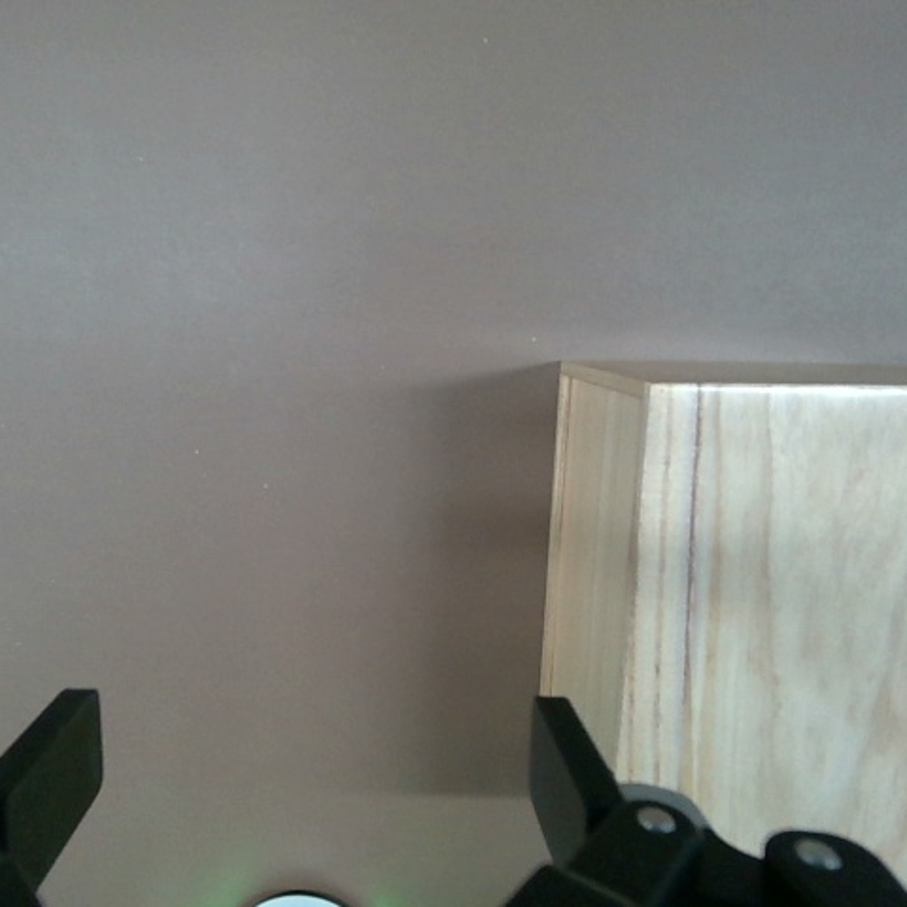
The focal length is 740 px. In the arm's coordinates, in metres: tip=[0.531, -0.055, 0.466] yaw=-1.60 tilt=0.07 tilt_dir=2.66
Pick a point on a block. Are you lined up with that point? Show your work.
Block: pixel (754, 641)
Where the gripper would land: (367, 453)
Offset right in the picture ≈ 0.234 m
Offset up in the picture ≈ -0.088 m
Picture right, in the arm's axes = (cos(yaw), sin(yaw)) = (cos(-1.60), sin(-1.60)) = (-0.029, -1.000)
Picture up, in the arm's axes = (-sin(yaw), cos(yaw)) = (1.000, -0.029)
Move = offset right × picture right + offset up × picture up = 0.234 × (-0.029, -1.000) + (-0.088) × (1.000, -0.029) = (-0.095, -0.231) m
Target = tip + move = (0.531, -0.055) + (-0.095, -0.231) = (0.436, -0.286) m
Length of the move = √((-0.095)² + (-0.231)²) = 0.250 m
Lined up (within 0.02 m)? 0.250 ≥ 0.02, so no
